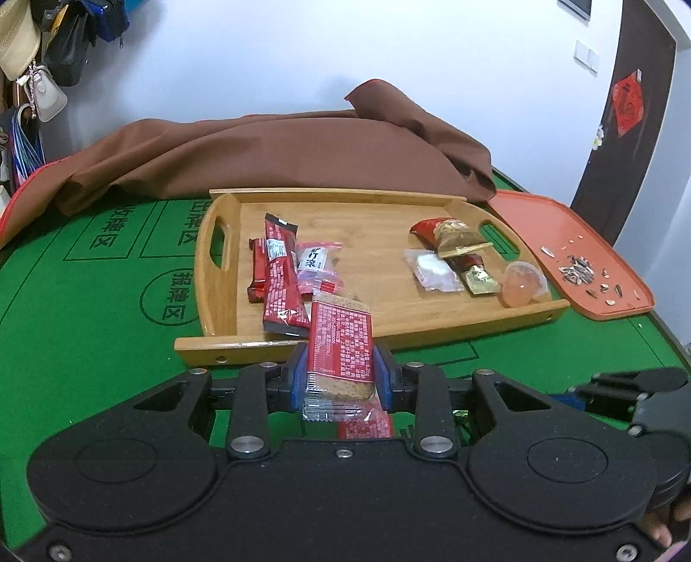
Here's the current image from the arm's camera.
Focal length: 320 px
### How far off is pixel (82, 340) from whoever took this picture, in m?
~0.205 m

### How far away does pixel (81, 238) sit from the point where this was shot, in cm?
~30.8 cm

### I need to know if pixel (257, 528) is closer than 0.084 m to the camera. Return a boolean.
true

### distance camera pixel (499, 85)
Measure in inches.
~34.8 in

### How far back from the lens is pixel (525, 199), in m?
~0.596 m

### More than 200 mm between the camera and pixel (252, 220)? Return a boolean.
true

